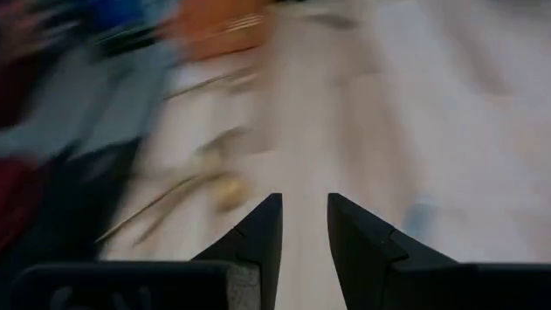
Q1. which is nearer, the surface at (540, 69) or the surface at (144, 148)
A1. surface at (540, 69)

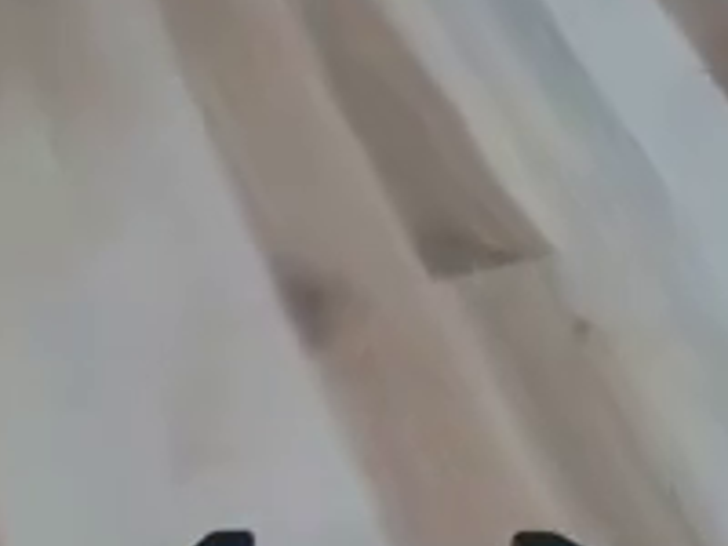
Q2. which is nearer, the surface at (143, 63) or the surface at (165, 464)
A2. surface at (165, 464)

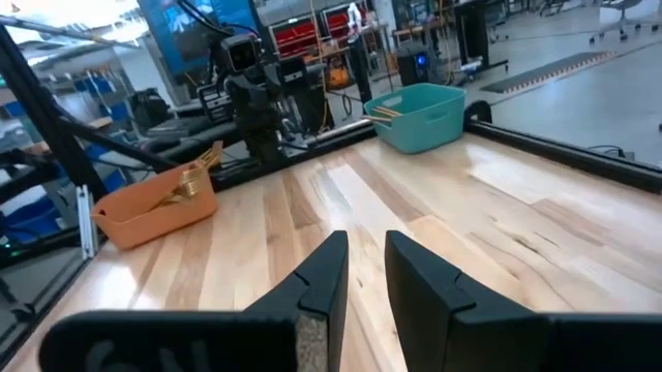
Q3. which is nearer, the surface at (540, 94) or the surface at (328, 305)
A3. surface at (328, 305)

